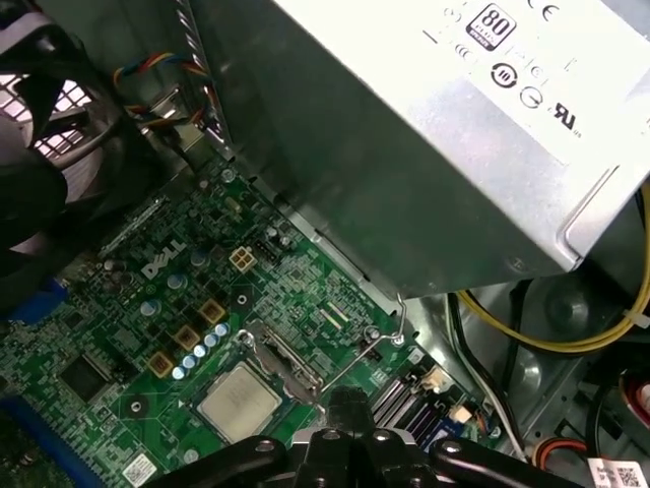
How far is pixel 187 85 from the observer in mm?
191

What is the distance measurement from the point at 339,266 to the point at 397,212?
0.101 metres

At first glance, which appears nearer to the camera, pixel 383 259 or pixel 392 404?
pixel 383 259

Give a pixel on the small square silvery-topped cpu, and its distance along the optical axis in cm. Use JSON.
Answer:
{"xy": [241, 402], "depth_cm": 20.3}

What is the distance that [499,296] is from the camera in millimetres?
243

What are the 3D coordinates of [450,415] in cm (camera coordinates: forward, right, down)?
(20.1, 6.3, 8.4)

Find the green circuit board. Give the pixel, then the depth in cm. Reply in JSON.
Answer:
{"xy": [122, 336], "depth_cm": 20.9}

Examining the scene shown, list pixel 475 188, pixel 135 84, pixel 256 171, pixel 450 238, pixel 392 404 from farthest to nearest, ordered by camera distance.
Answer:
pixel 256 171
pixel 392 404
pixel 135 84
pixel 450 238
pixel 475 188

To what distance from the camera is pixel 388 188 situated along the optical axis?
12.4cm

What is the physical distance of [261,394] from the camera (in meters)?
0.205

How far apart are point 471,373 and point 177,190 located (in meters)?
0.187

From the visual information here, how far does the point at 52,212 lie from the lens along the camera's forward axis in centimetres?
13.5

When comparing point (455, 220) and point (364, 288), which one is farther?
point (364, 288)

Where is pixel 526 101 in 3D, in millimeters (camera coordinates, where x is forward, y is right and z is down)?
(94, 48, -35)

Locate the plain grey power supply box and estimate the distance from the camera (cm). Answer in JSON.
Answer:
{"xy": [406, 154], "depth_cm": 10.1}

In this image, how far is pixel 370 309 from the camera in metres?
0.224

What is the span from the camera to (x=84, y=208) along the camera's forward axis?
0.524 feet

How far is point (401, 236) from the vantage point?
5.74 inches

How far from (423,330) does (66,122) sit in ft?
0.656

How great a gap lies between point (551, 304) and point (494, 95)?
0.195 metres
